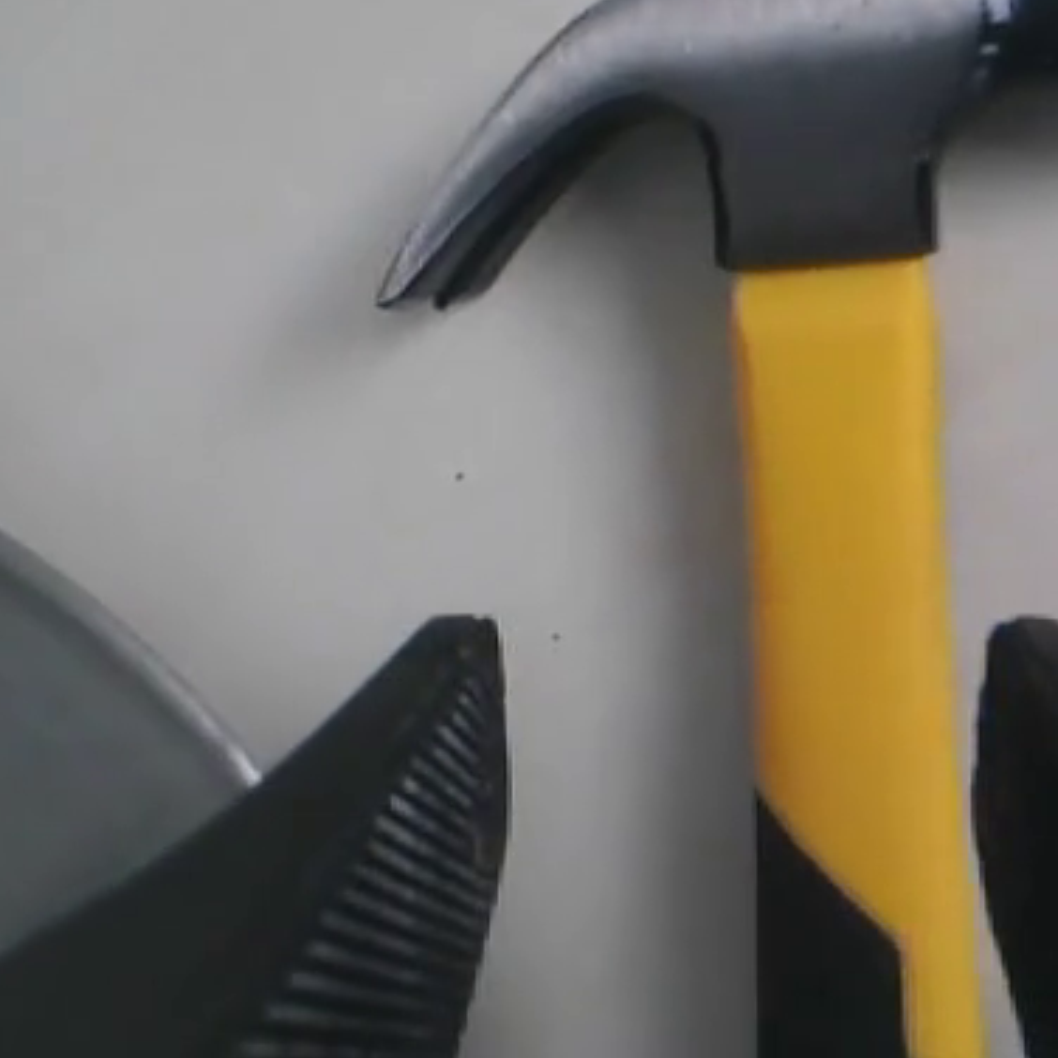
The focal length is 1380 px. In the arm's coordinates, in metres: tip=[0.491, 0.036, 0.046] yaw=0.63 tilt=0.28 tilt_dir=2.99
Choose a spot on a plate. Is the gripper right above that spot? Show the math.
Plate: pixel (26, 755)
Going straight down, the gripper lands at: (809, 538)
Offset right in the picture ≈ -0.120 m
Offset up in the picture ≈ -0.049 m
Picture right, in the arm's axes = (cos(yaw), sin(yaw)) = (cos(0.63), sin(0.63)) = (0.808, 0.589)
Picture up, in the arm's axes = (-sin(yaw), cos(yaw)) = (-0.589, 0.808)
Move = offset right × picture right + offset up × picture up = -0.120 × (0.808, 0.589) + (-0.049) × (-0.589, 0.808) = (-0.068, -0.110) m
Target = tip + move = (0.491, 0.036) + (-0.068, -0.110) = (0.423, -0.074) m
Distance to move = √((-0.068)² + (-0.110)²) = 0.129 m
Lined up (within 0.02 m)? 0.129 ≥ 0.02, so no
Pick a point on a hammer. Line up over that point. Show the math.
Hammer: pixel (828, 52)
Going straight down, the gripper lands at: (809, 538)
Offset right in the picture ≈ 0.001 m
Offset up in the picture ≈ 0.057 m
Picture right, in the arm's axes = (cos(yaw), sin(yaw)) = (cos(0.63), sin(0.63)) = (0.808, 0.589)
Picture up, in the arm's axes = (-sin(yaw), cos(yaw)) = (-0.589, 0.808)
Move = offset right × picture right + offset up × picture up = 0.001 × (0.808, 0.589) + 0.057 × (-0.589, 0.808) = (-0.033, 0.047) m
Target = tip + move = (0.491, 0.036) + (-0.033, 0.047) = (0.458, 0.083) m
Distance to move = √((-0.033)² + 0.047²) = 0.057 m
Already lined up (within 0.02 m)? 0.057 ≥ 0.02, so no
